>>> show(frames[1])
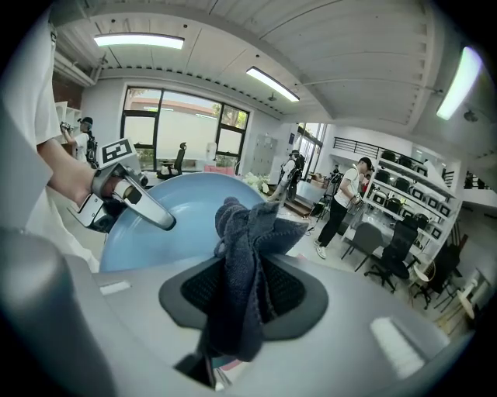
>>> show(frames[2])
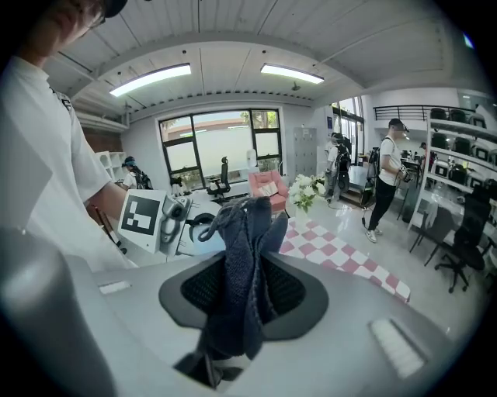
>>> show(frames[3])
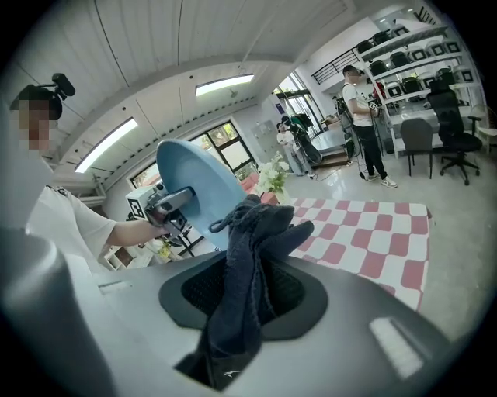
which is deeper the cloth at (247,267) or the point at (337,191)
the point at (337,191)
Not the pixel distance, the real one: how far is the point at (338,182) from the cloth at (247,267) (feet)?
8.0 feet
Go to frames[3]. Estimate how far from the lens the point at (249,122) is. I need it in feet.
11.3 feet
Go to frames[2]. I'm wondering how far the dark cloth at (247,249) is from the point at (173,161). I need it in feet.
11.9 feet
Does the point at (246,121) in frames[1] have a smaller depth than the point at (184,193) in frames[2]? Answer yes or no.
no
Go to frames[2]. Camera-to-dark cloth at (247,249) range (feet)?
0.3 feet
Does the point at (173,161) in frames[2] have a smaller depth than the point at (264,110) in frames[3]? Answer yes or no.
yes
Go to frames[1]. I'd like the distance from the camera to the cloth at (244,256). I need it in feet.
0.3 feet
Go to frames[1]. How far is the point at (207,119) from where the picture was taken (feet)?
9.5 feet
